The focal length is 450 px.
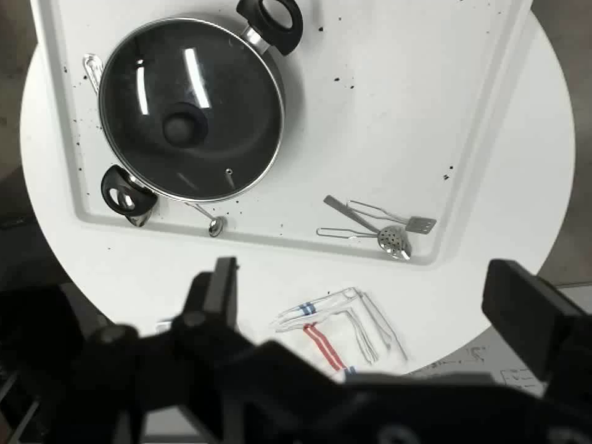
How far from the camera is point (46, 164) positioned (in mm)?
775

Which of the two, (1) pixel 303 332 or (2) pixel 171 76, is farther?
(1) pixel 303 332

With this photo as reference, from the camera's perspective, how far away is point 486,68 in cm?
63.1

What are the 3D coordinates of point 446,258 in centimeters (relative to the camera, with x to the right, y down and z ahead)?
(25.4, 6.2, 78.0)

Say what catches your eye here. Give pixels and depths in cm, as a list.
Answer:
- lid (242, 118): 68.2 cm
- pot handle (290, 37): 52.4 cm

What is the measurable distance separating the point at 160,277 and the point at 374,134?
494 mm

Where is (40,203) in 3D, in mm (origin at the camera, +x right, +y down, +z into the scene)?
(-474, -35, 817)

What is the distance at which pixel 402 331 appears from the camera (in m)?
0.886

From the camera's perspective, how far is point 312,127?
0.696 metres

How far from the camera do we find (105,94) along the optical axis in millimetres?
609

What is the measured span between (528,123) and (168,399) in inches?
27.04

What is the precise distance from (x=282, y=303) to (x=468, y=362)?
91.9 cm

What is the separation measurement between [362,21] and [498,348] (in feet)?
4.251

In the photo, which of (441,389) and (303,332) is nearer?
(441,389)

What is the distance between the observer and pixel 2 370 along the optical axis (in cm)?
138.4

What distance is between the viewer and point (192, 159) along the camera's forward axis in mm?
704

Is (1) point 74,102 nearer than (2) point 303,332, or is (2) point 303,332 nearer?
(1) point 74,102

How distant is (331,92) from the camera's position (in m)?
0.666
